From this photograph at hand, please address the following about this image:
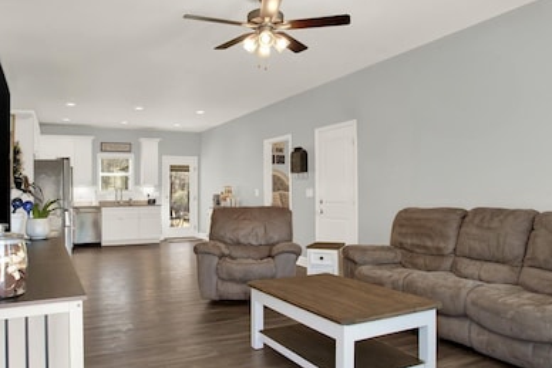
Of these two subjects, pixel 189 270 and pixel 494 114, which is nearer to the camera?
pixel 494 114

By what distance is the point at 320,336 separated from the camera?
296 cm

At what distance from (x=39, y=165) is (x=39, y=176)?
0.20m

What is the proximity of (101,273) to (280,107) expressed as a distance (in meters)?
3.85

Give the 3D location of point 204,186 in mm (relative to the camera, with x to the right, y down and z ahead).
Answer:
(-1803, 79, 10326)

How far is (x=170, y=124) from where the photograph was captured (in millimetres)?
9254

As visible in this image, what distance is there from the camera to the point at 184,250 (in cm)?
802

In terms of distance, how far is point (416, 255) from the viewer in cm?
402

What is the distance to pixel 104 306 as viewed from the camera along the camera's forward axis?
162 inches

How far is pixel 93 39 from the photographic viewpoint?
4093mm

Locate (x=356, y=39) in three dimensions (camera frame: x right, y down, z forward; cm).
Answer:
(78, -145, 436)

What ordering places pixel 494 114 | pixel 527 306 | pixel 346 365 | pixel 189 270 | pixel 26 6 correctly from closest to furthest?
pixel 346 365 < pixel 527 306 < pixel 26 6 < pixel 494 114 < pixel 189 270

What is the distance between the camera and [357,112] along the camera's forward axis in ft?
18.1

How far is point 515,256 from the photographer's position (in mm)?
3384

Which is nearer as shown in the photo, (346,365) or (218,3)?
(346,365)

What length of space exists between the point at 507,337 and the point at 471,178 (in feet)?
5.81

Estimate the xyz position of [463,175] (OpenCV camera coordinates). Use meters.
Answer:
(1.79, -0.08, 4.27)

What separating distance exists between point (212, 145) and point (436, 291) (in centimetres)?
735

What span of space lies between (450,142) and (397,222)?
0.95m

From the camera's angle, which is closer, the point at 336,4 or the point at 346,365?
the point at 346,365

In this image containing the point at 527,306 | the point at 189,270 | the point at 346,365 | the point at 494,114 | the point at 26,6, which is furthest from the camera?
the point at 189,270

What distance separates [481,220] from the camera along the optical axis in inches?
145

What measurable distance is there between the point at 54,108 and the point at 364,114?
5.40 meters
